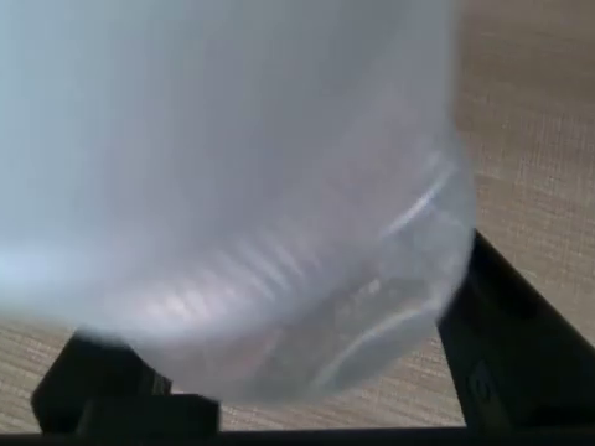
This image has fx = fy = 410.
is the point at column 560, row 30 closer than 5.7 inches to the camera
Format: JSON Answer: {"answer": false}
Say the depth of the point at column 591, row 155. In inches, please. Format: JSON Answer: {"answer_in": 10.2}
Give the depth of the point at column 402, row 372 relative to the camera. In inches, please. Format: JSON Answer: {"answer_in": 8.4}
depth from camera for the point at column 536, row 165
In inches, please. Format: JSON Answer: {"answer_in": 9.9}
Depth reading at the point at column 476, row 177? In inches, please. Format: JSON Answer: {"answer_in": 9.6}
What distance is the point at column 558, row 108 from the camera at? In inches, please. Format: JSON Answer: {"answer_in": 10.4}
